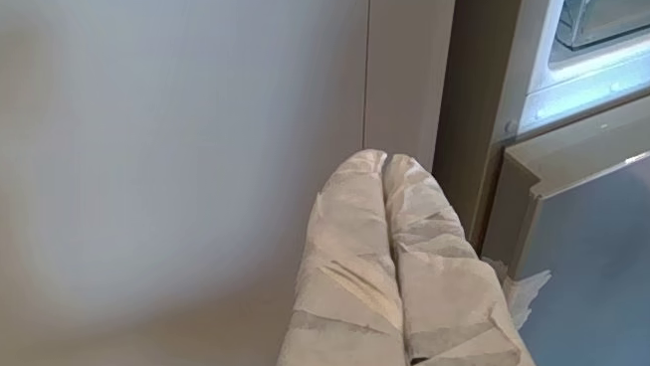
Depth to the spot at pixel (x=36, y=145), please. A rough figure will do.
36 centimetres
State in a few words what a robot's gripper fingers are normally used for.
Grasping and holding objects
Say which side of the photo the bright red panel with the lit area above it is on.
The right, but it's bluish-grey, not red
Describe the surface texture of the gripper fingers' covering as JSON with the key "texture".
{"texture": "wrinkled and creased"}
